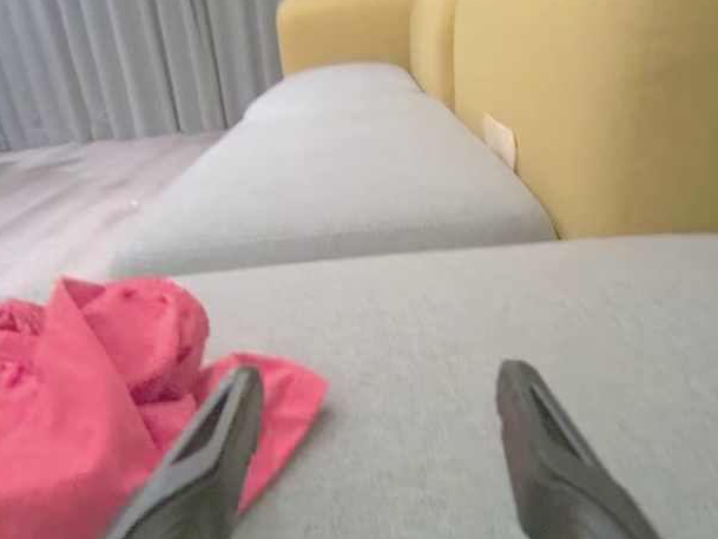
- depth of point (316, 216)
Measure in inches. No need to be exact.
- 28 inches.
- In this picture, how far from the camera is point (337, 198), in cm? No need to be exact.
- Roughly 74 centimetres.
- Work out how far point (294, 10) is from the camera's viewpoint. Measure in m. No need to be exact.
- Approximately 2.88 metres.
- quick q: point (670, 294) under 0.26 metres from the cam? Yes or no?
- No.
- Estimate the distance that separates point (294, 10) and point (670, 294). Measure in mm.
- It comes to 2836 millimetres.
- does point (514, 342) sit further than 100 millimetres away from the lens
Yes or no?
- Yes.
